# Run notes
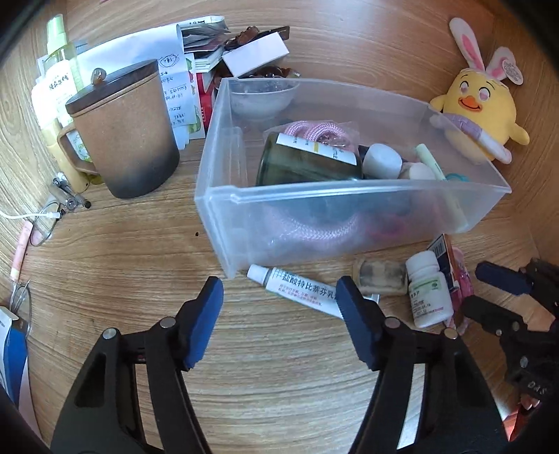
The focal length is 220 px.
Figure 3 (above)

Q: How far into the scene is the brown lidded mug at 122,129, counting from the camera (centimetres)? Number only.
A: 11.7
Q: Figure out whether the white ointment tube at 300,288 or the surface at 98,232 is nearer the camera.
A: white ointment tube at 300,288
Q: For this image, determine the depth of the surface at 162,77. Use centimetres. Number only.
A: 15.6
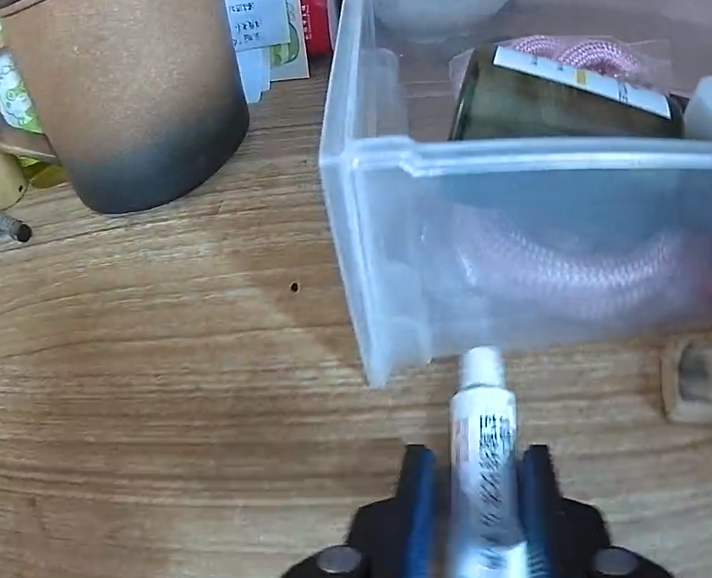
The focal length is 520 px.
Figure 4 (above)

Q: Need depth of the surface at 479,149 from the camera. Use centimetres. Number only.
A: 8.4
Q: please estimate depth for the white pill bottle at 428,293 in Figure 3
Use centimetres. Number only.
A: 10.7
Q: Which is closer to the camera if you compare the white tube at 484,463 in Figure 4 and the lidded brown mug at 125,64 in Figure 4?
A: white tube
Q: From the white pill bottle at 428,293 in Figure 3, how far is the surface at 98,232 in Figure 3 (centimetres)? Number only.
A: 27.1
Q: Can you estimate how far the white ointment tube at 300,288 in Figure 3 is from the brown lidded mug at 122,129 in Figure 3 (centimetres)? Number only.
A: 17.0
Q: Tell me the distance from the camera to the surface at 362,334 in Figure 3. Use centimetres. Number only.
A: 7.3
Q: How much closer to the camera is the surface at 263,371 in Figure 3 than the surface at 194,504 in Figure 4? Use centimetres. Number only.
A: 2.6
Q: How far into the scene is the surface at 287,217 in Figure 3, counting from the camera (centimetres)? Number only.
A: 9.5
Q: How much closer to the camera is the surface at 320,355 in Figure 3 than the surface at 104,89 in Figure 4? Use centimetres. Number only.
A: 4.8
